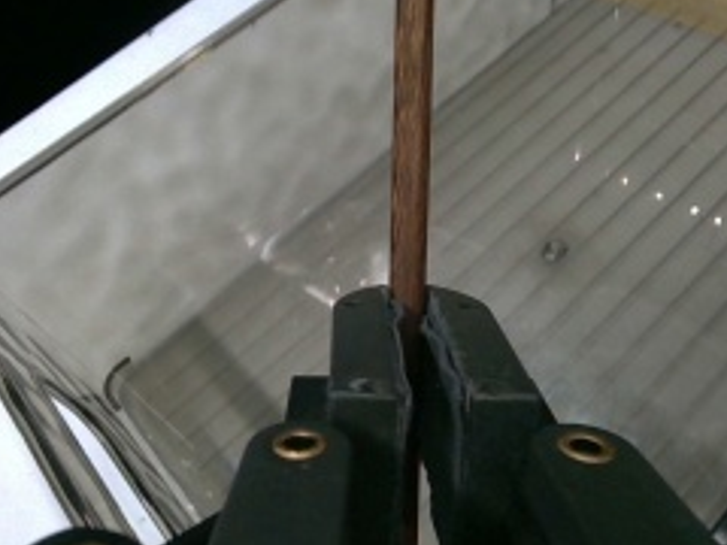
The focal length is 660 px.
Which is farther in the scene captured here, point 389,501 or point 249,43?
point 249,43

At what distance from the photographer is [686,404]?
0.168 meters

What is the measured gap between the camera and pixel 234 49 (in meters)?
0.178

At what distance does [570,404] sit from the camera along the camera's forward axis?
0.173m

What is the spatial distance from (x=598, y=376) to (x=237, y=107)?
0.124 meters

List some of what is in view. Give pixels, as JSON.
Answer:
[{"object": "thin brown wooden chopstick", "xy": [413, 110]}]

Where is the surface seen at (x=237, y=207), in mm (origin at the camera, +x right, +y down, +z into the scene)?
(-40, -20, 207)

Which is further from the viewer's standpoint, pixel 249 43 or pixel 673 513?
pixel 249 43

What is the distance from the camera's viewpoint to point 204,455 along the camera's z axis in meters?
0.187

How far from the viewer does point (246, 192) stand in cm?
20.7

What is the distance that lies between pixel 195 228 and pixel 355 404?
0.458 ft

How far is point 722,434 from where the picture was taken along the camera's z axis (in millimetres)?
162

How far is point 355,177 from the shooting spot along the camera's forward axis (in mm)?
235

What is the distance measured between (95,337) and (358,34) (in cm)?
12.2

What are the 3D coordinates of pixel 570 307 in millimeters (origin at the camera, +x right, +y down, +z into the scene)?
(59, 10, 189)

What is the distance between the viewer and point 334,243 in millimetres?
221

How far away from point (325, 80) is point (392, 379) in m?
0.148

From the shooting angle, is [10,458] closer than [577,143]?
Yes
